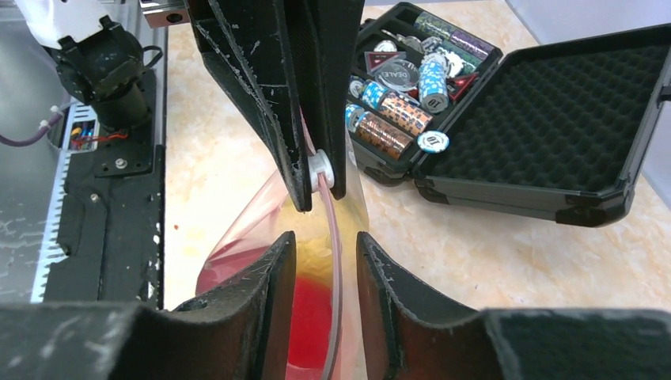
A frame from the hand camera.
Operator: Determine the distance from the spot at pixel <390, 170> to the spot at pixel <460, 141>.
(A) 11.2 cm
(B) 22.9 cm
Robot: (A) 11.2 cm
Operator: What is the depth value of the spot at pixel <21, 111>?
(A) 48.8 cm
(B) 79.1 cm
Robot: (A) 48.8 cm
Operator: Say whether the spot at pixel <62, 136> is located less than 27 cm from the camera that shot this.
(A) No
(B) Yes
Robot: (A) No
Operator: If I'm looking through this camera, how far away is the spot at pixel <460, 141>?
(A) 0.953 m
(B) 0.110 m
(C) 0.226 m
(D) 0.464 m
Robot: (D) 0.464 m
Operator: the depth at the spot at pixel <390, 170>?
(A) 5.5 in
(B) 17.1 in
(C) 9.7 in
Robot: (B) 17.1 in
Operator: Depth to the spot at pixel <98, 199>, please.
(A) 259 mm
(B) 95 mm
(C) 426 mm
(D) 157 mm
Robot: (C) 426 mm
